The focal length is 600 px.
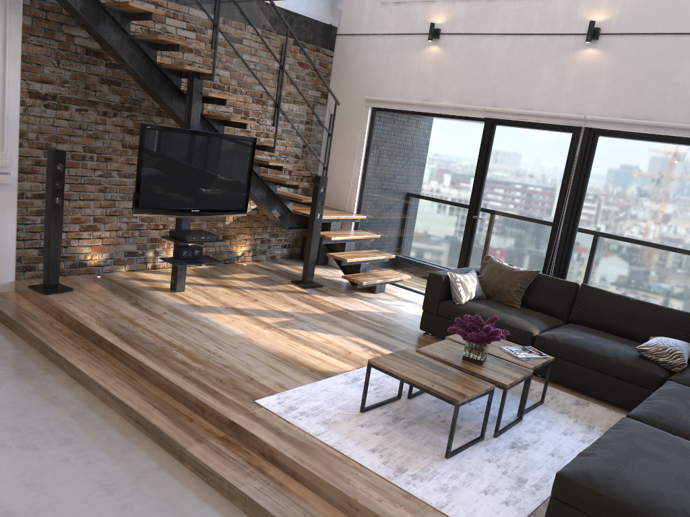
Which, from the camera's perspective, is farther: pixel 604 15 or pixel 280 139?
pixel 280 139

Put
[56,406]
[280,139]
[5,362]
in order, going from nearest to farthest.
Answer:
[56,406], [5,362], [280,139]

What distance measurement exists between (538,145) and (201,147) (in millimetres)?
3259

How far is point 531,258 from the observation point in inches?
239

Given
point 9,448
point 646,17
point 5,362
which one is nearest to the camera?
point 9,448

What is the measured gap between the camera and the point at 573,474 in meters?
2.62

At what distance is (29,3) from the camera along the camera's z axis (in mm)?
4833

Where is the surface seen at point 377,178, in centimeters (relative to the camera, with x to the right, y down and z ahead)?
(39, -108, 726)

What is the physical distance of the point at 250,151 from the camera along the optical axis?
5664 millimetres

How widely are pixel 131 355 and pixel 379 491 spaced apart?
2.05 meters

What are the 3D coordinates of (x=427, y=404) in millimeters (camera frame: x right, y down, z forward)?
(546, 904, 3951)

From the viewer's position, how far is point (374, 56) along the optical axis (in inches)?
279

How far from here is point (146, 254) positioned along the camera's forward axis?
620 cm

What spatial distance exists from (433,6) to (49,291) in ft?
15.9

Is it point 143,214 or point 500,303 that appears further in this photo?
point 500,303

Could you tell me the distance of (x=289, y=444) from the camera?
3203 millimetres

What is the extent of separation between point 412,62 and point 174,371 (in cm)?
453

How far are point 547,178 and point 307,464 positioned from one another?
13.4 feet

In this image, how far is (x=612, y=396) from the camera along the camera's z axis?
436 cm

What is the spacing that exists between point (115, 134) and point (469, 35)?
3.72 metres

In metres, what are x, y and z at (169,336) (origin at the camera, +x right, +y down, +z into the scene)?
(-1.32, 0.52, 4.48)

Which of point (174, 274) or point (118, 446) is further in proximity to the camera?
point (174, 274)

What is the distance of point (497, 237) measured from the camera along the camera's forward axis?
20.7 feet
